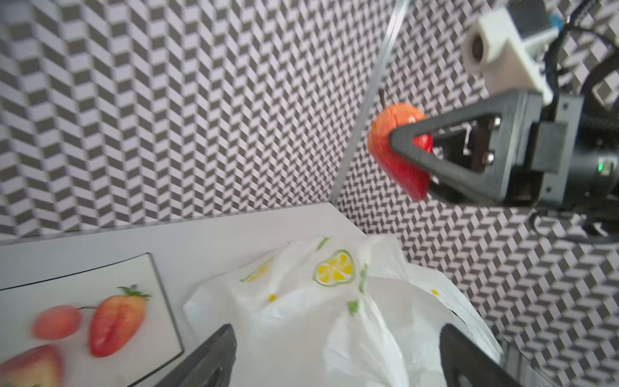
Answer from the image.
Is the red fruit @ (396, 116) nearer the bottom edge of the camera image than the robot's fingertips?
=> No.
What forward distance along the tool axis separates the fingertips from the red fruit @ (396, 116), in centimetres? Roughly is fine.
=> ~11 cm.
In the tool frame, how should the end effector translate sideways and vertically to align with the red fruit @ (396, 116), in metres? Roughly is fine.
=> Right: 0.05 m and up: 0.07 m.
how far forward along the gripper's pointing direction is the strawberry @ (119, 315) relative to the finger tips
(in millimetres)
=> ~153 mm.
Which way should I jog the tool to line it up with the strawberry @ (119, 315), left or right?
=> Left.
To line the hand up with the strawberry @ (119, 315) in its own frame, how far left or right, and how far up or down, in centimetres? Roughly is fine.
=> Left: 30 cm and down: 18 cm.
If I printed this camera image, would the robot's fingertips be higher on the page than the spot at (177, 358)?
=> Yes.
